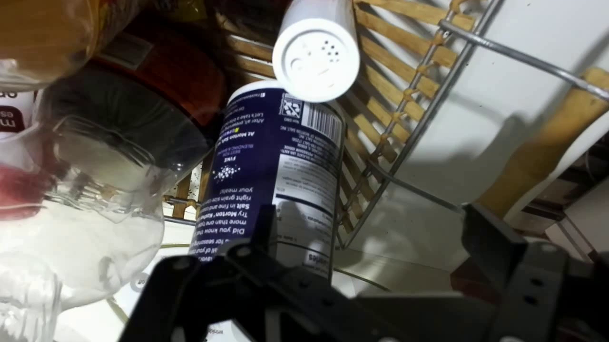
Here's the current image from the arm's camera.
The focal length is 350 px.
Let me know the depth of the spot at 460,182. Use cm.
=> 37.0 centimetres
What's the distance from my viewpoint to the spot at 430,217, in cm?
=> 40.2 centimetres
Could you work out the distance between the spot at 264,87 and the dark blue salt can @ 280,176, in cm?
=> 6.1 centimetres
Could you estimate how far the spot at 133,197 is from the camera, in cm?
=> 16.2 centimetres
